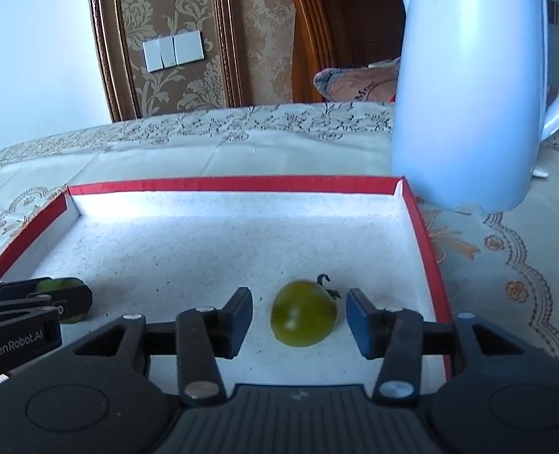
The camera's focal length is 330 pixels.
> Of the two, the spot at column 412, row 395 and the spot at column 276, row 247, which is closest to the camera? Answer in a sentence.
From the camera's viewpoint, the closer of the spot at column 412, row 395 and the spot at column 276, row 247 is the spot at column 412, row 395.
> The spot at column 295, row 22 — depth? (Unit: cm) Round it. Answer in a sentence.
The camera depth at the spot at column 295, row 22 is 97 cm.
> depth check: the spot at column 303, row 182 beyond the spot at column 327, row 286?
Yep.
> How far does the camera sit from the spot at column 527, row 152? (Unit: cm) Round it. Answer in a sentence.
Looking through the camera, the spot at column 527, row 152 is about 22 cm away.
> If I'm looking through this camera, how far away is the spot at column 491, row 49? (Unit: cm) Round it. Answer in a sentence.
The camera depth at the spot at column 491, row 49 is 18 cm.
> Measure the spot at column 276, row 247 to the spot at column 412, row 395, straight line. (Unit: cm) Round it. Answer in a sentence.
Between the spot at column 276, row 247 and the spot at column 412, row 395, the distance is 18 cm.
